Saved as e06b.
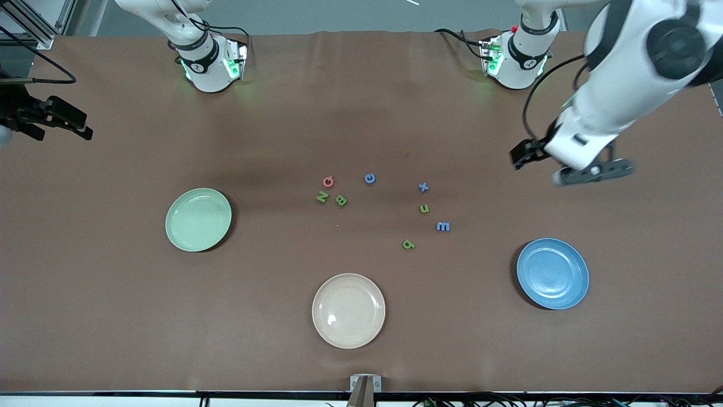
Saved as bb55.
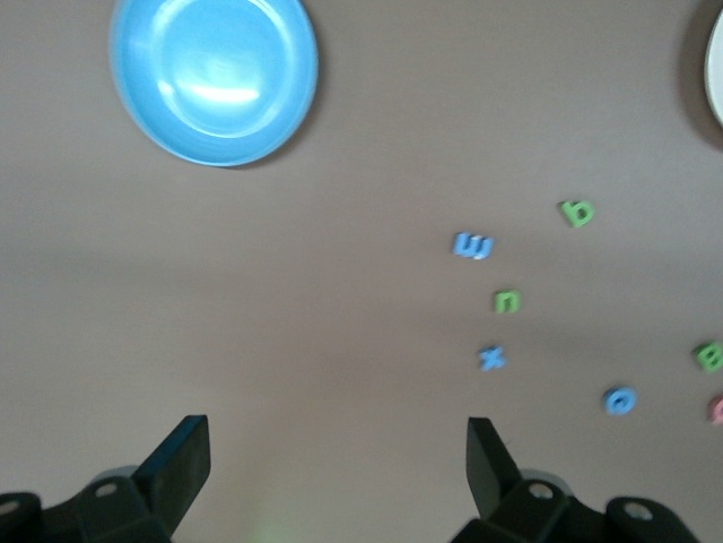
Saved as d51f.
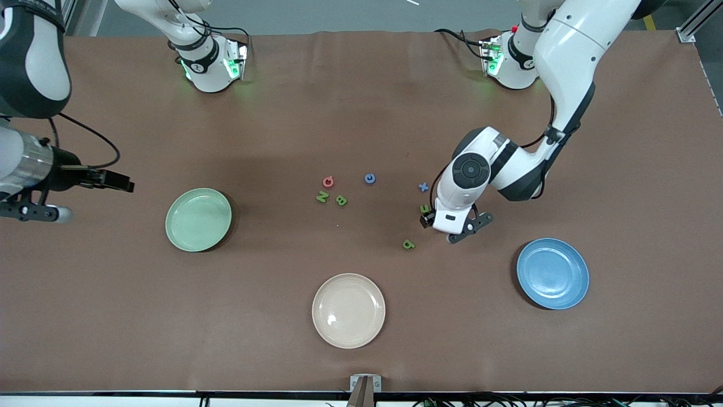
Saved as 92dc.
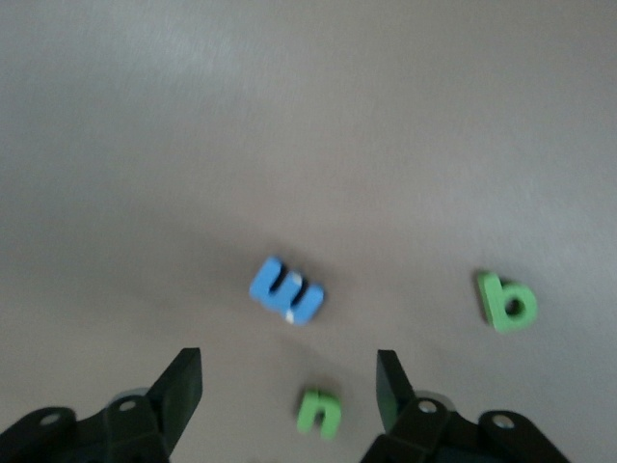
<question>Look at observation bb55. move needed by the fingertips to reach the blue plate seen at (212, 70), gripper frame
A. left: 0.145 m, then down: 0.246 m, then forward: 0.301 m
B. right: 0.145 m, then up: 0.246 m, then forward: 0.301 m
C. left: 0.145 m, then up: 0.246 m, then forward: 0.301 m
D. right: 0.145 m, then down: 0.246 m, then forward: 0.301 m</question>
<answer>C</answer>
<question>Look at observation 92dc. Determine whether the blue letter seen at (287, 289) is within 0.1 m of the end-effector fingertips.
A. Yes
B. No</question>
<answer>A</answer>
